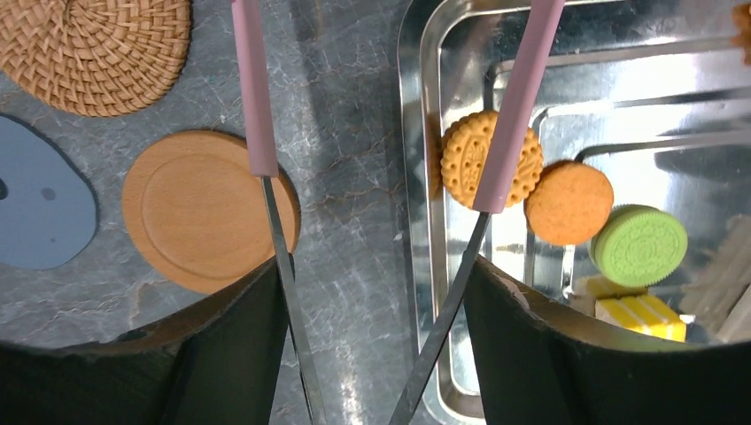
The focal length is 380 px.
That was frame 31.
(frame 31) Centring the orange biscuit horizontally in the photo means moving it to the left.
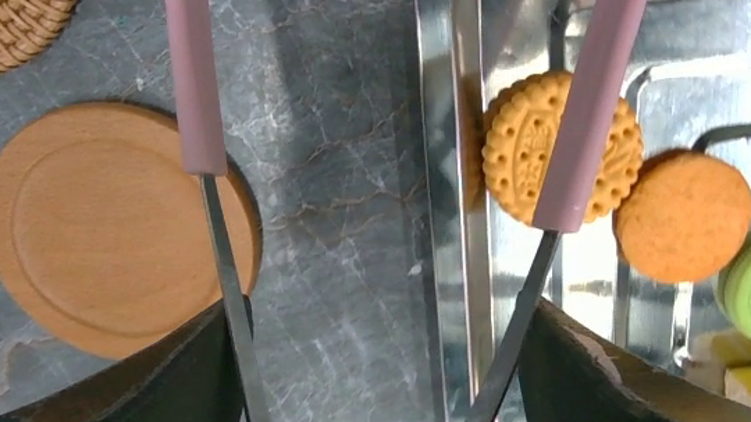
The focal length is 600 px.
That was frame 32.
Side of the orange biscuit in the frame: right.
